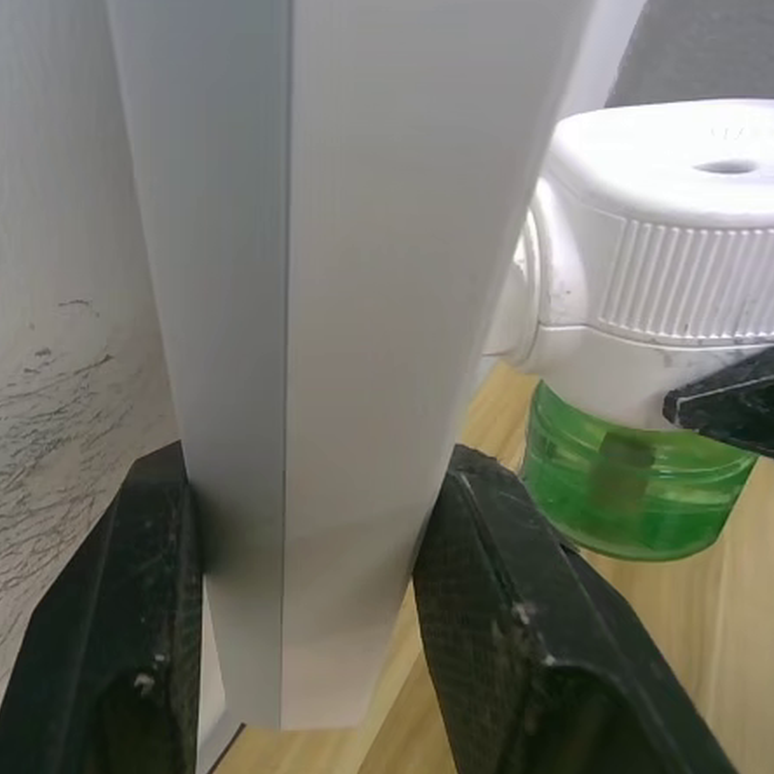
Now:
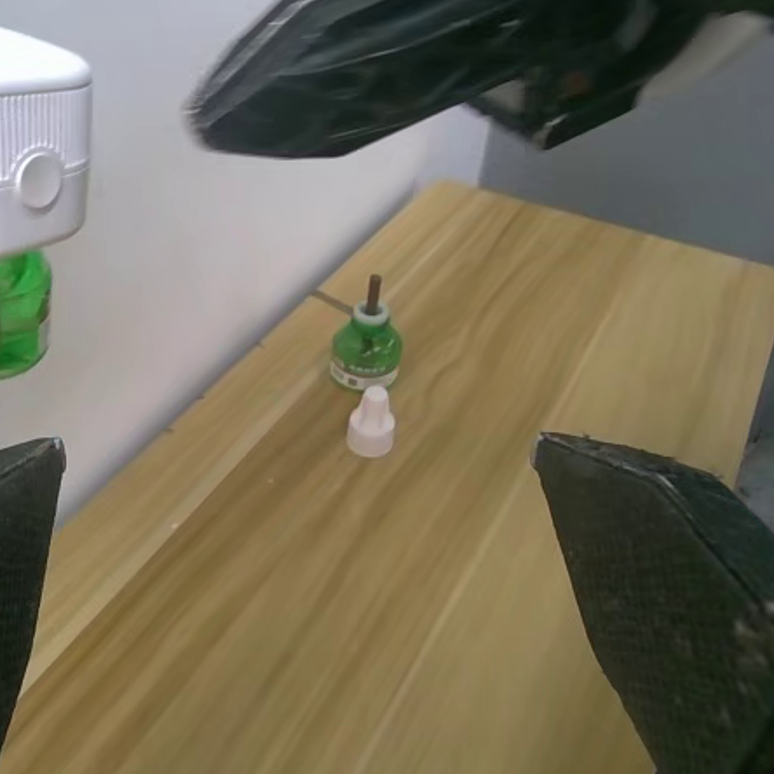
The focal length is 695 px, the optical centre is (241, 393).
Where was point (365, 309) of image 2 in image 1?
hidden
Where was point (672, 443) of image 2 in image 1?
out of view
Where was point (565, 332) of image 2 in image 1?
[719, 572]
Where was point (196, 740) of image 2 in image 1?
out of view
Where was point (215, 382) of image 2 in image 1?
hidden
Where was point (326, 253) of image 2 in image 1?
hidden
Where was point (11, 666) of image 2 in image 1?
on the gripper
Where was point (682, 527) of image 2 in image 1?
on the gripper
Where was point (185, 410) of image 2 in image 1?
hidden
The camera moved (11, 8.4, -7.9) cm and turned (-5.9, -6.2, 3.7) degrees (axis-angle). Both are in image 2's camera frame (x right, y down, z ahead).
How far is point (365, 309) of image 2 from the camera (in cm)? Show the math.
Same point in image 1: hidden, so can't triangulate
Estimated depth ~ 42.4 cm
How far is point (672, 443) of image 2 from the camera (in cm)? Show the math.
Same point in image 1: out of view, so can't triangulate
Estimated depth ~ 37.4 cm
